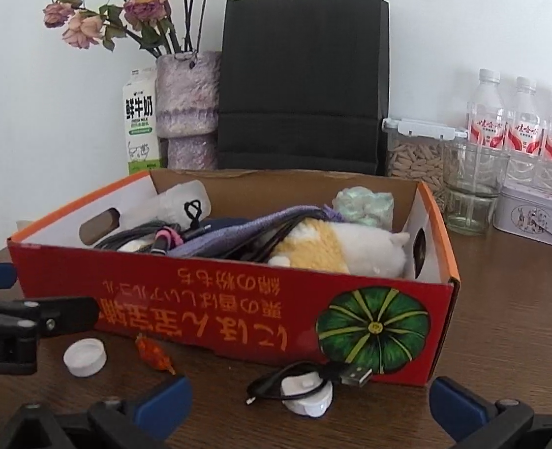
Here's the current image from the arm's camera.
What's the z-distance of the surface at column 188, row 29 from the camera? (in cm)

~53.1 cm.

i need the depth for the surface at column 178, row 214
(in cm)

~36.2 cm.

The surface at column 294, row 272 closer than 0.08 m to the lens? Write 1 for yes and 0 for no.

0

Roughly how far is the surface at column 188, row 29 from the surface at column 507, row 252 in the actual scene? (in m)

~0.569 m.

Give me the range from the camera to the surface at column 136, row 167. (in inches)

~27.1 in.

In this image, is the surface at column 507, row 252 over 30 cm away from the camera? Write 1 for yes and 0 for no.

1

